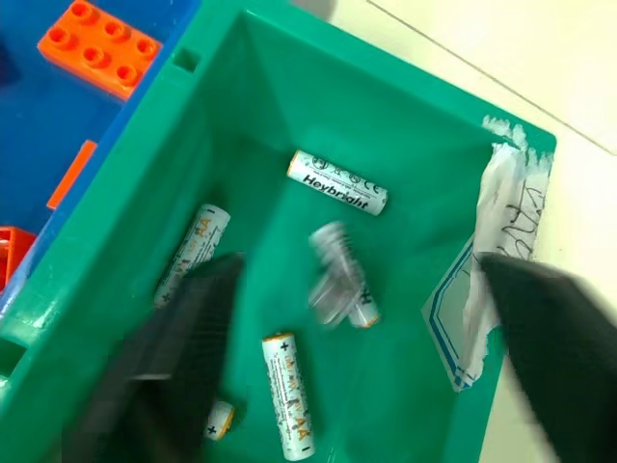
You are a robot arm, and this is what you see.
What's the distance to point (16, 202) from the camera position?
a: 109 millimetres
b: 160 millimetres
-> b
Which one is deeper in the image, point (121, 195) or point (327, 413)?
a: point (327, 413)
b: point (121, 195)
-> a
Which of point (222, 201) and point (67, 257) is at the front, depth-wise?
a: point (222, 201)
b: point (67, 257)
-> b
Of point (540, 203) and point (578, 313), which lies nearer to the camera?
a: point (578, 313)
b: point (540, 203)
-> a
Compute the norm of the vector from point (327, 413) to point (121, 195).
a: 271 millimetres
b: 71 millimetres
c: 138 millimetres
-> c
